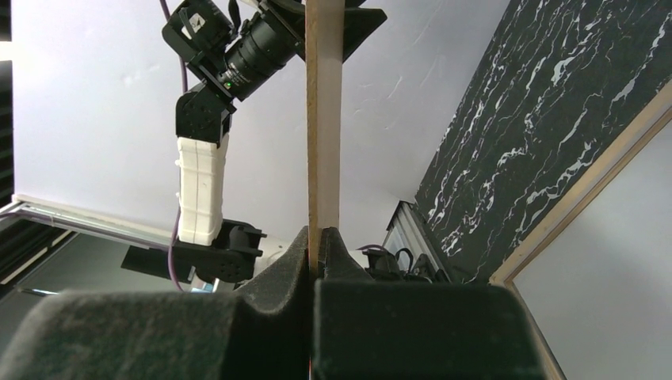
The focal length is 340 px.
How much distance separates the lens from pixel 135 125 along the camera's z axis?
0.79 meters

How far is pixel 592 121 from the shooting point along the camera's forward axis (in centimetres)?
41.7

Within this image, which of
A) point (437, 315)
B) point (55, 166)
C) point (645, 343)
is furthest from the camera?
point (55, 166)

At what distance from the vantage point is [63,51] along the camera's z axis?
2.358 feet

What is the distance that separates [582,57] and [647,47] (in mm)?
88

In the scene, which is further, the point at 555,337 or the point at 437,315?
the point at 555,337

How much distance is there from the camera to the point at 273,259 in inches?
22.16

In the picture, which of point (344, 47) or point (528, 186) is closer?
point (344, 47)

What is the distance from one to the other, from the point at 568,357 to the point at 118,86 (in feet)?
3.01

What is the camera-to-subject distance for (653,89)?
358 mm

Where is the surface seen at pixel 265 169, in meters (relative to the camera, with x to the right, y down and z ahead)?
(-0.179, -0.062, 0.861)

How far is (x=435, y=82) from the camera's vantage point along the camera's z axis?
78.8 centimetres

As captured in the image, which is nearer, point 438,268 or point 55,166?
point 438,268

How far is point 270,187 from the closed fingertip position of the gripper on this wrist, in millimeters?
752

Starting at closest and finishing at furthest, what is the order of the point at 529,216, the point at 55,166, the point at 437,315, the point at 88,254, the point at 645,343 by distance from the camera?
the point at 437,315 → the point at 645,343 → the point at 529,216 → the point at 55,166 → the point at 88,254

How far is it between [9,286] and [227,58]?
3443 mm

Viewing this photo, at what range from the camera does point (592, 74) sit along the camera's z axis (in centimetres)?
43.7

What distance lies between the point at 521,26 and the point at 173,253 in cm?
72.0

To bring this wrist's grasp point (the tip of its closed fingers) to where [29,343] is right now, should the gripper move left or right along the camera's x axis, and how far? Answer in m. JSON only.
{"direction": "left", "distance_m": 0.019}

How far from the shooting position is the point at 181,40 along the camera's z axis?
0.40m

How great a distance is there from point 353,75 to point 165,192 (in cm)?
54.3

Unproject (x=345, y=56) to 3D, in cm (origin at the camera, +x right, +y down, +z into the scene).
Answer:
(1.0, -14.7, 36.8)

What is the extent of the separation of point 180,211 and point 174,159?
354mm

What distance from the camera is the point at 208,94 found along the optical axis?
0.42 meters

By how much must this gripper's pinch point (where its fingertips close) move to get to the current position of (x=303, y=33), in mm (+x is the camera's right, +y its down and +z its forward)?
(-25, -178, 194)

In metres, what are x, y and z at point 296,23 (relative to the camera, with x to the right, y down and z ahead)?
(-0.039, -0.168, 0.337)

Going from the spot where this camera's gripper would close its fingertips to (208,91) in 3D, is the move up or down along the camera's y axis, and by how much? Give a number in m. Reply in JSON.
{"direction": "up", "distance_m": 0.143}
